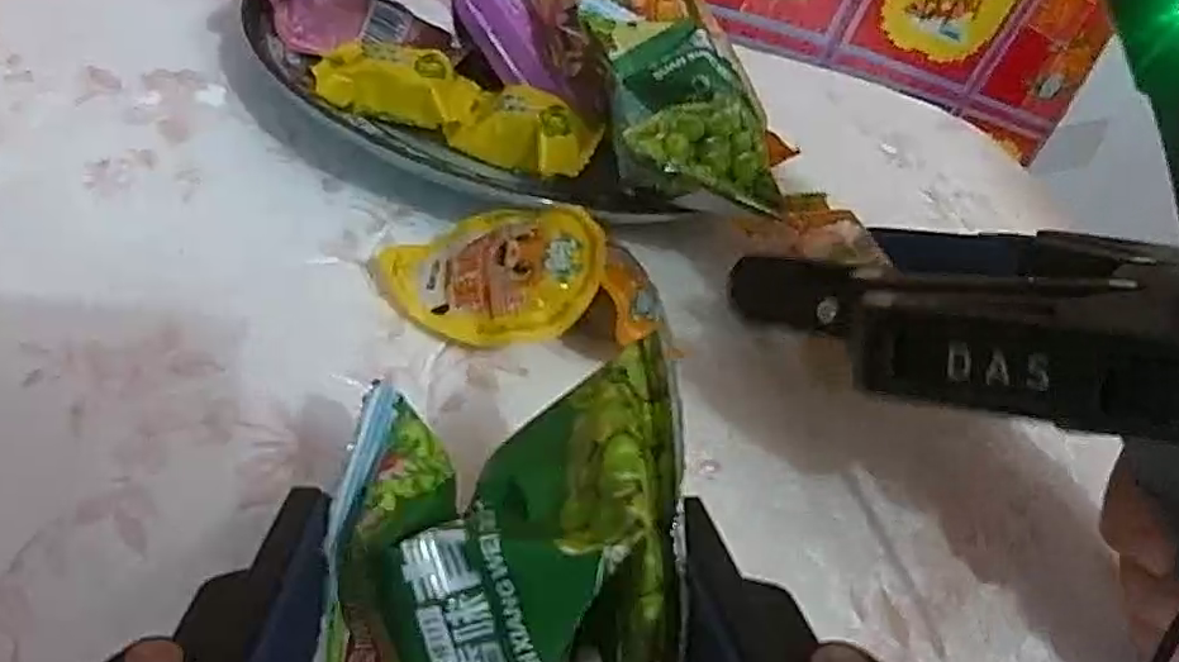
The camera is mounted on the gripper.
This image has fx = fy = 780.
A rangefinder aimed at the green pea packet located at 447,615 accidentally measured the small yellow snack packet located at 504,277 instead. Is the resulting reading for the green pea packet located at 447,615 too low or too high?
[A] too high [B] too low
[A]

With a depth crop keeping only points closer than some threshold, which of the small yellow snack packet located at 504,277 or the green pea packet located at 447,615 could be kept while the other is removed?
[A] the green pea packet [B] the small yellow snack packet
[A]

